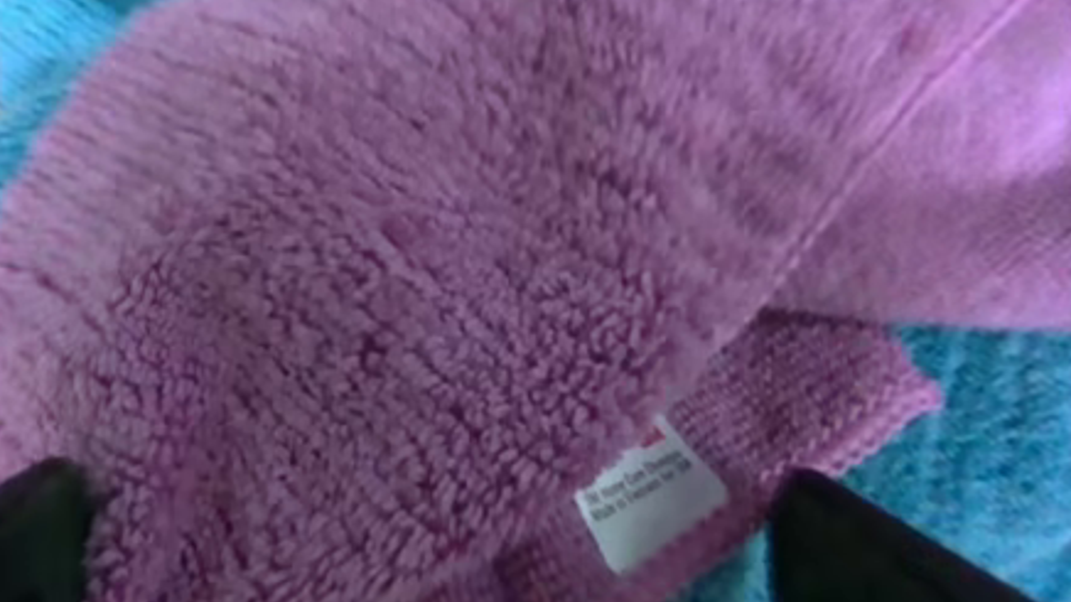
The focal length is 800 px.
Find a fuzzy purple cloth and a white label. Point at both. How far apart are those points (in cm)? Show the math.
Fuzzy purple cloth: at (470, 187), depth ≈ 9.6 cm
White label: at (657, 492), depth ≈ 9.4 cm
Offset across the image ≈ 4.2 cm
Depth offset = 9.6 - 9.4 = 0.2 cm
Distance = √(offset across the image² + depth offset²) = √(4.2² + 0.2²) = 4.2 cm
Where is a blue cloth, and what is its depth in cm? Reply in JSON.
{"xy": [1055, 475], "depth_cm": 10.4}
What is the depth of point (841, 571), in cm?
7.9
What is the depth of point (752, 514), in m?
0.095
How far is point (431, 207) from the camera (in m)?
0.096
